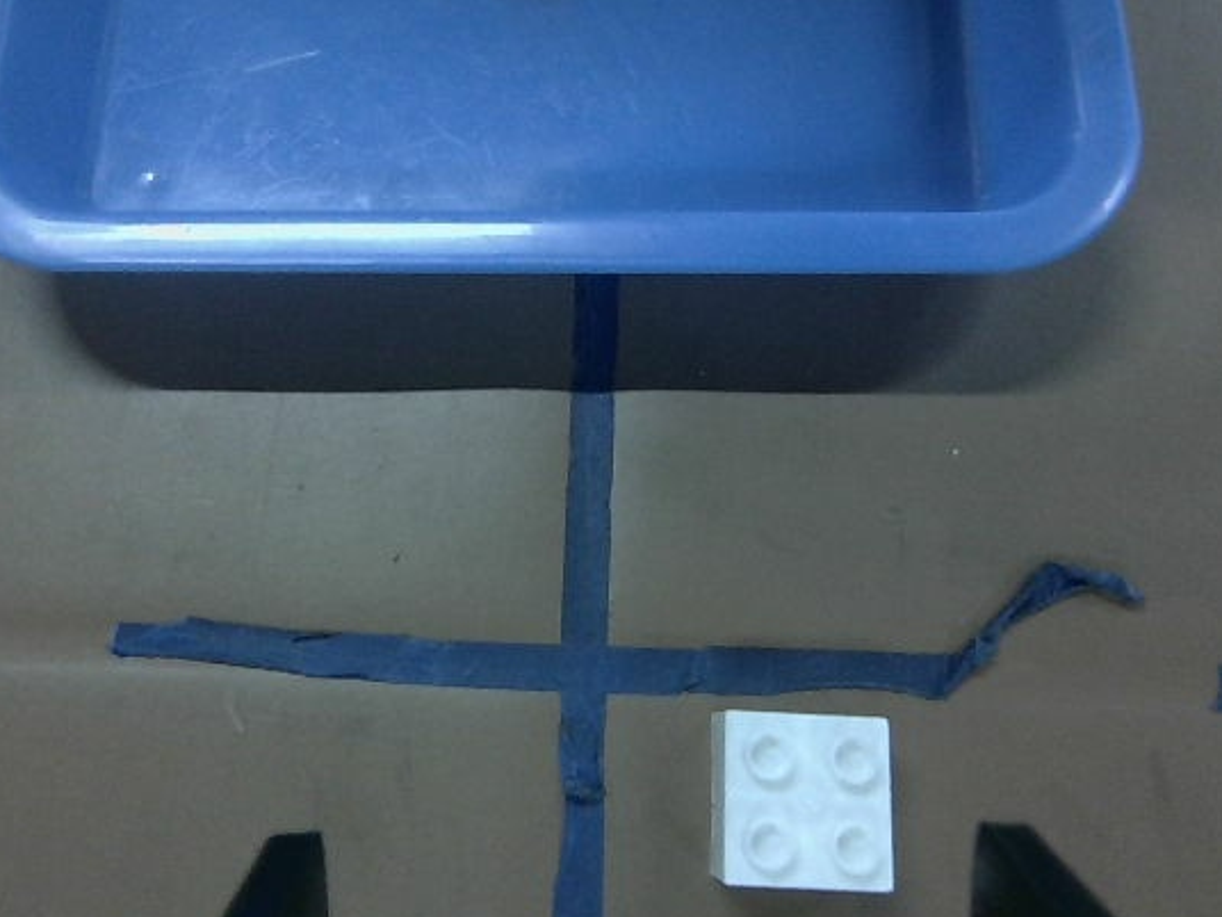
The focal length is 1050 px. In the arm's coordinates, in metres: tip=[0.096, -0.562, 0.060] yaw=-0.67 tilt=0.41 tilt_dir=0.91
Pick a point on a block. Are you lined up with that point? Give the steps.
Block: at (801, 781)
Going straight down, the gripper lands at: (627, 849)
Gap right in the picture ≈ 0.033 m
Gap up in the picture ≈ 0.012 m
Picture right, in the arm's axes = (cos(yaw), sin(yaw)) = (cos(-0.67), sin(-0.67)) = (0.784, -0.621)
Picture up, in the arm's axes = (-sin(yaw), cos(yaw)) = (0.621, 0.784)
Move = gap right × picture right + gap up × picture up = 0.033 × (0.784, -0.621) + 0.012 × (0.621, 0.784) = (0.033, -0.011) m
New position = tip + move = (0.096, -0.562) + (0.033, -0.011) = (0.129, -0.573) m
Length of the move = √(0.033² + (-0.011)²) = 0.035 m
Lined up (within 0.02 m)? 0.035 ≥ 0.02, so no
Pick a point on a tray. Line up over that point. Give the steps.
Tray: at (279, 96)
Going straight down, the gripper lands at: (627, 849)
Gap right in the picture ≈ -0.084 m
Gap up in the picture ≈ 0.180 m
Picture right, in the arm's axes = (cos(yaw), sin(yaw)) = (cos(-0.67), sin(-0.67)) = (0.784, -0.621)
Picture up, in the arm's axes = (-sin(yaw), cos(yaw)) = (0.621, 0.784)
Move = gap right × picture right + gap up × picture up = -0.084 × (0.784, -0.621) + 0.180 × (0.621, 0.784) = (0.046, 0.193) m
New position = tip + move = (0.096, -0.562) + (0.046, 0.193) = (0.142, -0.369) m
Length of the move = √(0.046² + 0.193²) = 0.198 m
Lined up before moving (within 0.02 m)? 0.198 ≥ 0.02, so no
